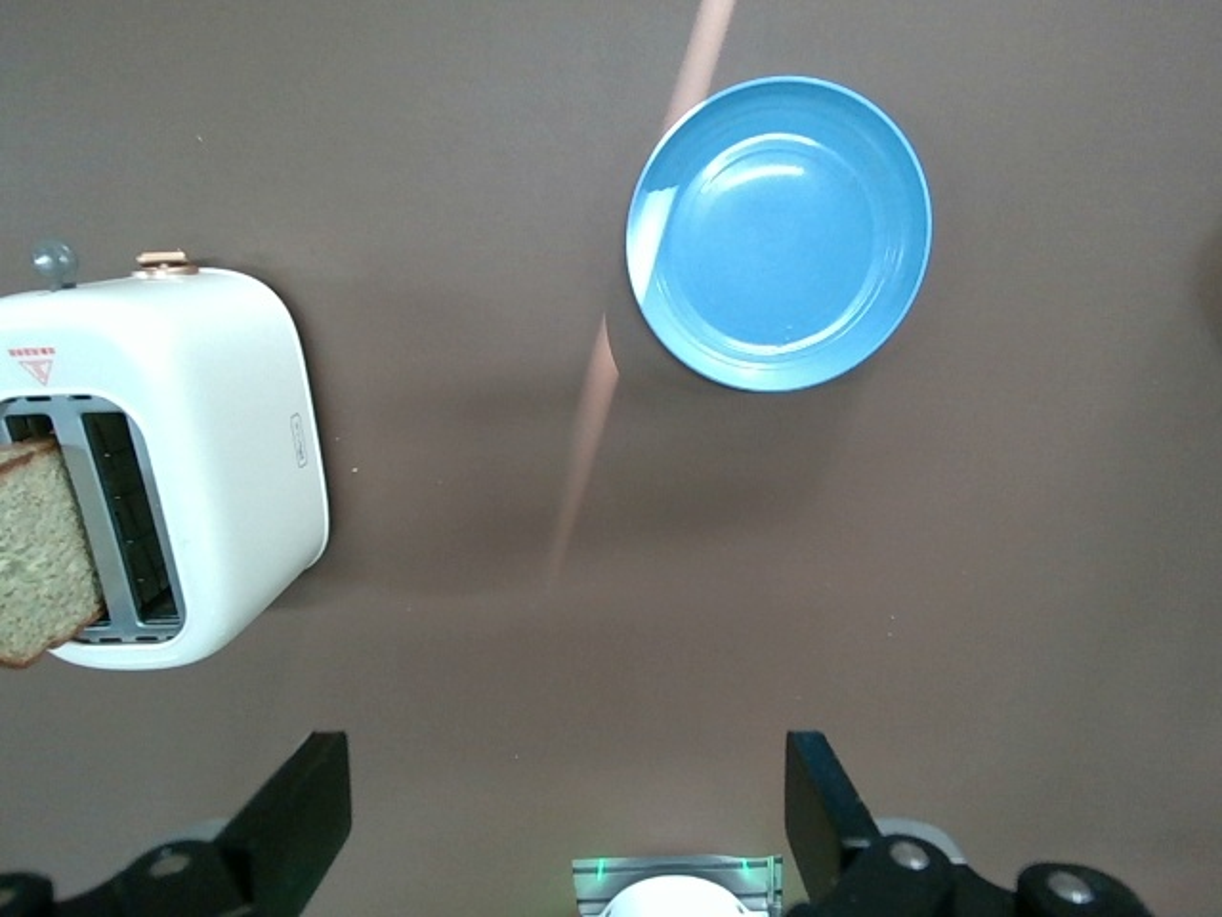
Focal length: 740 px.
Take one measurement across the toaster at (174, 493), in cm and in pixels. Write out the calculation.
Physical span ≈ 22.0 cm
Edge pixels: (122, 279), (213, 650)
Span in the image = √((213 - 122)² + (650 - 279)²) = 382 px
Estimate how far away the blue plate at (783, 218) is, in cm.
46.8
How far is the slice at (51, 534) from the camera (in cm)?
40.2
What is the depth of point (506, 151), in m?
0.491
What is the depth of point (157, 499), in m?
0.401
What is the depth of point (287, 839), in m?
0.121
